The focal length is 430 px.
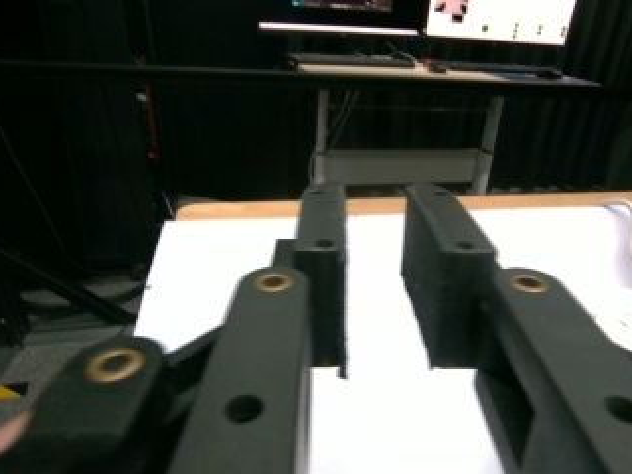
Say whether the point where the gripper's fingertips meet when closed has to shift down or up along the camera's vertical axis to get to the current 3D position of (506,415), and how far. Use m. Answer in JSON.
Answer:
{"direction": "down", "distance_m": 0.029}

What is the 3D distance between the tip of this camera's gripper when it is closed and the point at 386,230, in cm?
35.2

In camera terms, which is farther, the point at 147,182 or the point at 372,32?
the point at 372,32

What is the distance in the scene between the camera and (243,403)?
5.3 cm

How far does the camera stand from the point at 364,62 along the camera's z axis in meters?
1.48

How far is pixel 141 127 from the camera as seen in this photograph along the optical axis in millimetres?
1402

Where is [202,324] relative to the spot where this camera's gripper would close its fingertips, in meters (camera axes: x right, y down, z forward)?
(-0.096, 0.059, 0.193)

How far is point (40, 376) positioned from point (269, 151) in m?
1.19

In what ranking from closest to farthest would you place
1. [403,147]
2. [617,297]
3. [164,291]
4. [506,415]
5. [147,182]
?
[506,415] < [617,297] < [164,291] < [147,182] < [403,147]

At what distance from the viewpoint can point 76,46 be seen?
1.19m

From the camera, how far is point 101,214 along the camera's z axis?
1.41m

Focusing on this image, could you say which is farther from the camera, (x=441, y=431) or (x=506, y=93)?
(x=506, y=93)

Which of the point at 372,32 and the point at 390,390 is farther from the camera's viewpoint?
the point at 372,32

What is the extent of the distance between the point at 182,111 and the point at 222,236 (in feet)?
5.32

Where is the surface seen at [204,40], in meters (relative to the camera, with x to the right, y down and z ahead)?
(-0.449, -0.795, 1.762)

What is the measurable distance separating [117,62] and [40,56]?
0.23 m

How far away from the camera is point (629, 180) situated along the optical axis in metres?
1.49

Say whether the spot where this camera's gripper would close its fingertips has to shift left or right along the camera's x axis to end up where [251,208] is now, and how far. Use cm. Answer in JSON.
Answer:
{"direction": "left", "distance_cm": 9.8}

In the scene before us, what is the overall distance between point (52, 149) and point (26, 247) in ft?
1.02

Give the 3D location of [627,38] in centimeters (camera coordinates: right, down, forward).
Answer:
(157.3, -100.5, 205.3)

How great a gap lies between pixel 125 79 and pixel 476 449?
1.14 meters

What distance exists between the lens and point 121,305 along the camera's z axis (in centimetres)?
140.4

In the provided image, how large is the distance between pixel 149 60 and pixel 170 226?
1.61 meters

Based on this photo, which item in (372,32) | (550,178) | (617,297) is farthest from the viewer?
(550,178)

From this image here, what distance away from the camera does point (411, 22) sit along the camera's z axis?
64.59 inches

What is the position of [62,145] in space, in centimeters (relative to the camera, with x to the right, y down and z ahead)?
(-69.5, -25.2, 121.8)

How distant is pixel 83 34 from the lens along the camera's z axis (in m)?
1.20
